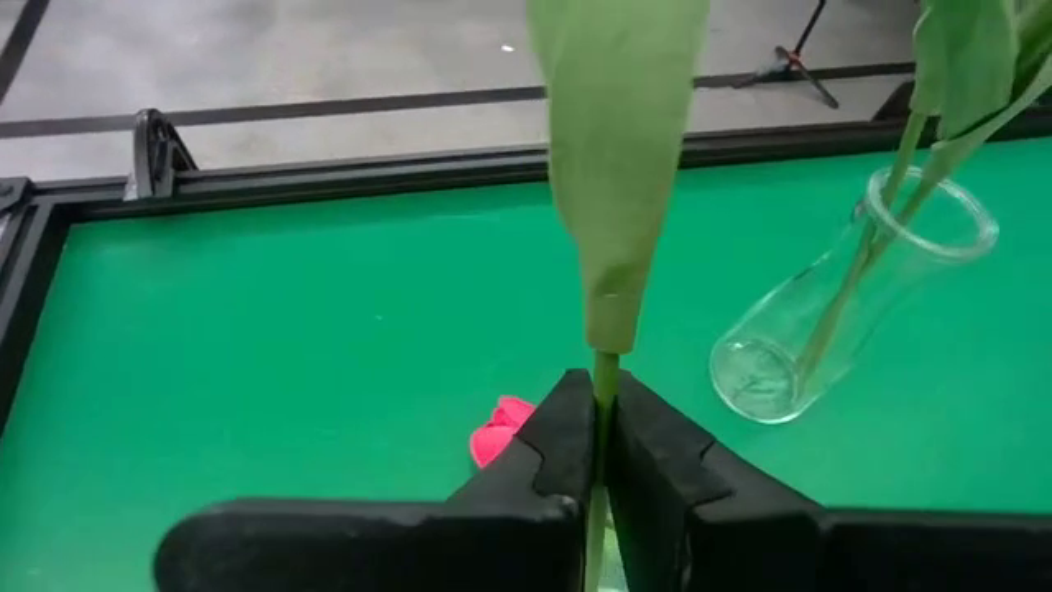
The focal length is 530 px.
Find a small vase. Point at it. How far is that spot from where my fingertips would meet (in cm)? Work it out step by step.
Where the fingertips would meet: pixel (580, 394), depth ≈ 11.0 cm
Small vase: pixel (786, 351), depth ≈ 27.5 cm
Forward = object depth - fingertip depth = 27.5 - 11.0 = 16.5 cm
Right of the fingertips ≈ 12.2 cm
Down from the fingertips ≈ 0.7 cm
Total distance = sqrt(forward^2 + right^2 + down^2) = sqrt(16.5^2 + 12.2^2 + 0.7^2) = 20.5 cm
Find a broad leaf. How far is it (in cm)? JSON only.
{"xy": [618, 46], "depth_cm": 7.4}
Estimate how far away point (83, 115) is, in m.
1.52
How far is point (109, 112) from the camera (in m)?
1.53
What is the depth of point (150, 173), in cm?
31.5
